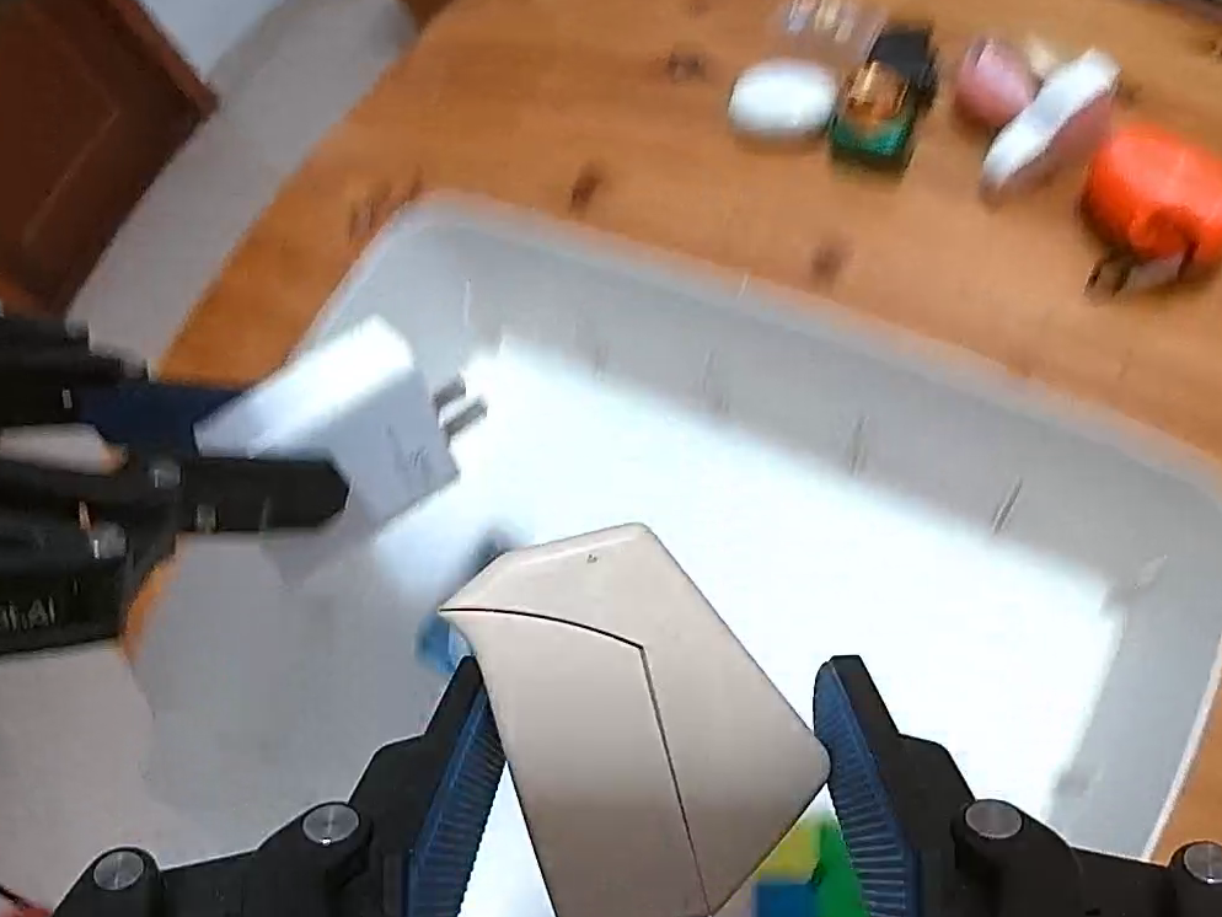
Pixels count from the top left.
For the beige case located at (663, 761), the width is 3.9 centimetres.
